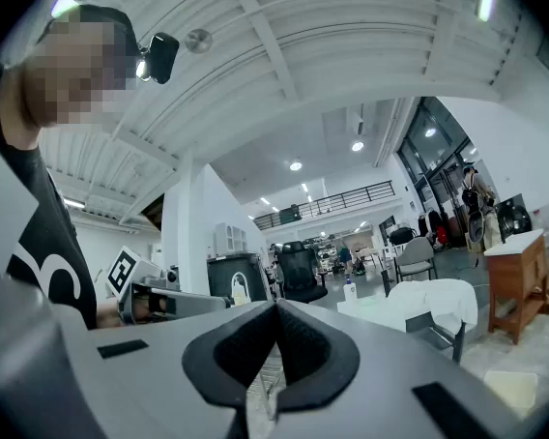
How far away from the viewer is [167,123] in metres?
1.429

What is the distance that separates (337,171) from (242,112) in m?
6.747

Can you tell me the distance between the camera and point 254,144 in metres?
5.975

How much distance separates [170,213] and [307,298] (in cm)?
245.2

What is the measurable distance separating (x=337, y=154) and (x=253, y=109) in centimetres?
664.7

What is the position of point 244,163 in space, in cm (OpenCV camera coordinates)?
(-151.2, -278.0, 699.0)

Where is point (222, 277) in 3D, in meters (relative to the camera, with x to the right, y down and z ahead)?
(-0.586, 0.644, 1.518)

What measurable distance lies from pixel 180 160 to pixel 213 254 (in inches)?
75.04

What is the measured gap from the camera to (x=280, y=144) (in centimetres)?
618.1

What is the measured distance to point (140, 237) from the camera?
344.3cm

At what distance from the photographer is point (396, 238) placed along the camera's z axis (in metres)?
1.951

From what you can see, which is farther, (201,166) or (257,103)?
(201,166)

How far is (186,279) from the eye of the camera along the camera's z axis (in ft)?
4.280

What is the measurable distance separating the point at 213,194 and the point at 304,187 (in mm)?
5587

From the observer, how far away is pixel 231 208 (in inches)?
158.71

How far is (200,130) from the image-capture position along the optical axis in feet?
5.476

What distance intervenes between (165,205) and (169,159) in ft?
2.719

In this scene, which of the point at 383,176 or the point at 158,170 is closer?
the point at 158,170

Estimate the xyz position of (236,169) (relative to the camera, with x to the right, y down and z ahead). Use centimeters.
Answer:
(-197.3, -259.5, 727.9)

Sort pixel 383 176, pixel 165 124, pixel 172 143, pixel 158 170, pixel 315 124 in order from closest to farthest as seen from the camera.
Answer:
1. pixel 165 124
2. pixel 172 143
3. pixel 158 170
4. pixel 315 124
5. pixel 383 176

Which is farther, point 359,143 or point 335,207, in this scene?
point 335,207

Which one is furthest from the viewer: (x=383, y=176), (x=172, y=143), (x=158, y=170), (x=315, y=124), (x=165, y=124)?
(x=383, y=176)

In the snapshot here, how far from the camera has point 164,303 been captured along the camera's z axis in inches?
5.33
